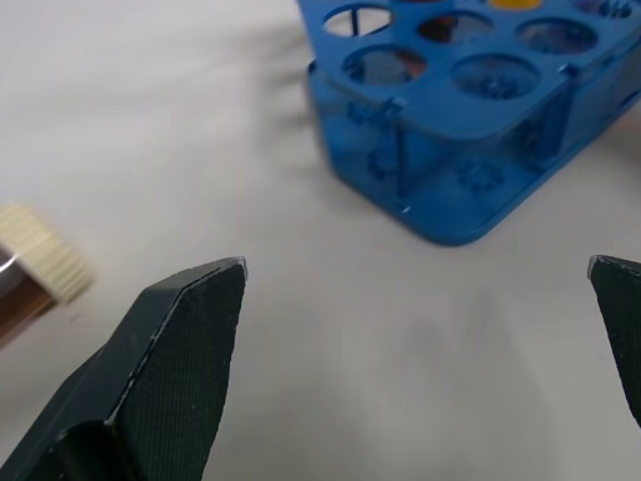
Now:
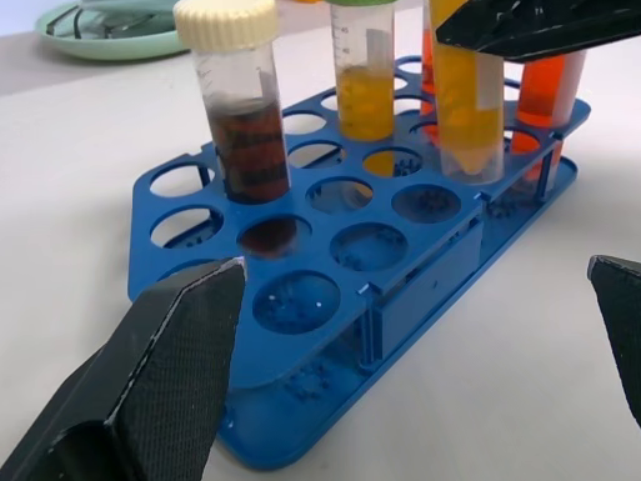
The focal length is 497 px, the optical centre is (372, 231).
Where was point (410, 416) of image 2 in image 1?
[583, 213]
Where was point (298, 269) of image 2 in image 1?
[486, 51]
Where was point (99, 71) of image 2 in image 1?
out of view
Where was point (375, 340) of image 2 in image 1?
[555, 134]
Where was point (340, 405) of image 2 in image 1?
[514, 197]
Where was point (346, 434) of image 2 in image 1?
[521, 223]
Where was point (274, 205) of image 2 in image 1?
[444, 3]
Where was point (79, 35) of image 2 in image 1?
out of view
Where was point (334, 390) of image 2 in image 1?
[506, 185]
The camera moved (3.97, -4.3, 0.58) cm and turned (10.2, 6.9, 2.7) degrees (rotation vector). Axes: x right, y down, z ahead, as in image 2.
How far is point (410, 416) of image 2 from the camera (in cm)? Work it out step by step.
In image 1: (583, 213)
Lens distortion: small
Without the rotation = (583, 213) rotated by (-10.2, -6.9, -2.7) degrees = (518, 293)
Parallax in y = 293 - 416 = -123 px
Pixels from centre = 293 - 231 = 62 px
Depth = (focal length * move down - pixels from centre * move ahead) / parallax = (497 * (-4.3) - 62 * 0.58) / (-123) = (-2137.1 - 35.96) / (-123) = -2173.06 / (-123) = 17.7 cm
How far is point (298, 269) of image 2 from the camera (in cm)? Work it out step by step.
In image 1: (486, 51)
Lens distortion: small
Without the rotation = (486, 51) rotated by (-10.2, -6.9, -2.7) degrees = (415, 145)
Parallax in y = 145 - 269 = -124 px
Pixels from centre = 145 - 231 = -86 px
Depth = (focal length * move down - pixels from centre * move ahead) / parallax = (497 * (-4.3) - (-86) * 0.58) / (-124) = (-2137.1 - (-49.88)) / (-124) = -2087.22 / (-124) = 16.8 cm
